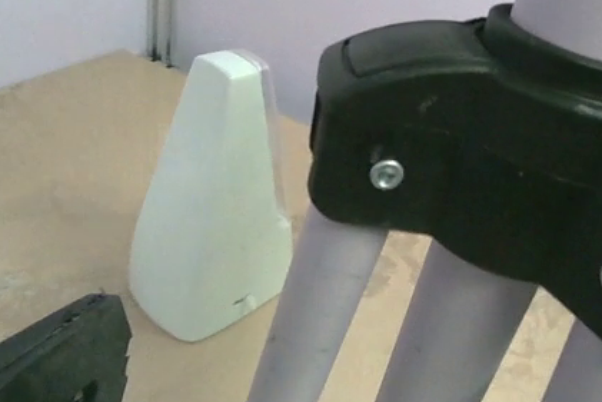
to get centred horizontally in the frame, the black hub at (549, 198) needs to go left.
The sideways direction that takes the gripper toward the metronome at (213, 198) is left.
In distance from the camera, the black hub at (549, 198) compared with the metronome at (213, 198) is closer.
